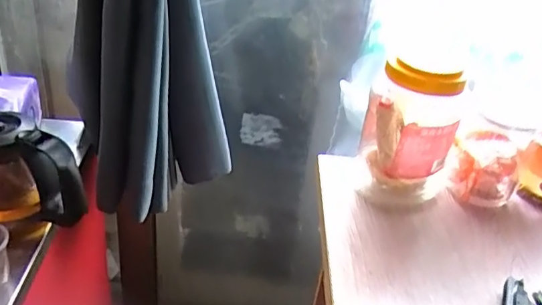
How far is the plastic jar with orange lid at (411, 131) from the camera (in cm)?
58.1
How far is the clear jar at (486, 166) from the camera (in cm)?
62.6
